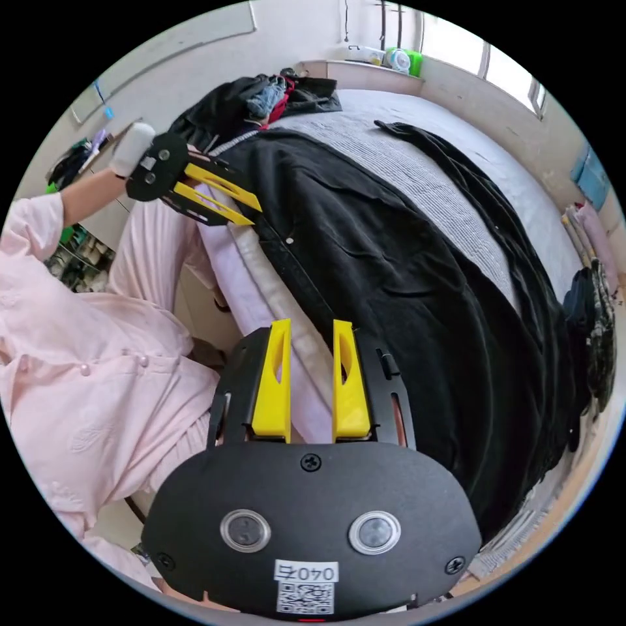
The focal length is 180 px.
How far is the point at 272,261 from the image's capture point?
7.43 inches

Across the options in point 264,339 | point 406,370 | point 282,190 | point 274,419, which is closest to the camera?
point 274,419

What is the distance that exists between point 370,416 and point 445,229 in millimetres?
288

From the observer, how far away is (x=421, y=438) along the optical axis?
150mm

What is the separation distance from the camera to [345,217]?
193mm

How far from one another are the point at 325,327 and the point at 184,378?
0.768 ft

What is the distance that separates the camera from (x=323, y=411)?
16.5 cm

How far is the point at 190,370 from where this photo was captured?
0.25 m

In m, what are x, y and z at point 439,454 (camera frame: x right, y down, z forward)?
(0.136, 0.147, 0.137)

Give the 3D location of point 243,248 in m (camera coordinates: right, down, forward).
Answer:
(-0.086, -0.086, 0.204)

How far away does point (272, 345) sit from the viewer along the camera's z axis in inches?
3.70

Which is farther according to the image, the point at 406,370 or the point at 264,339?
the point at 406,370

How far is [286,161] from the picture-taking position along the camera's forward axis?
222mm

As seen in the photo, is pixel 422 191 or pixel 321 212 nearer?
pixel 321 212

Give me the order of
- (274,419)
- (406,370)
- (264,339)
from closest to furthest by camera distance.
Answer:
(274,419)
(264,339)
(406,370)

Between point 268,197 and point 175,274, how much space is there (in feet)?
0.92

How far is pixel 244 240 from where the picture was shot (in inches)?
8.11

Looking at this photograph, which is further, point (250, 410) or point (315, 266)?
point (315, 266)

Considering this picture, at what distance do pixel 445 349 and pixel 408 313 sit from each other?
55mm

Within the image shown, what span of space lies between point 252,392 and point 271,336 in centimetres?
3.6

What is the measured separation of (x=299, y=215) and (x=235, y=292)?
115 millimetres

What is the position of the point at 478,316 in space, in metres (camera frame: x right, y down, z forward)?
(0.181, -0.003, 0.153)

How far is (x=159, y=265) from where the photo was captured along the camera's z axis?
0.901 ft
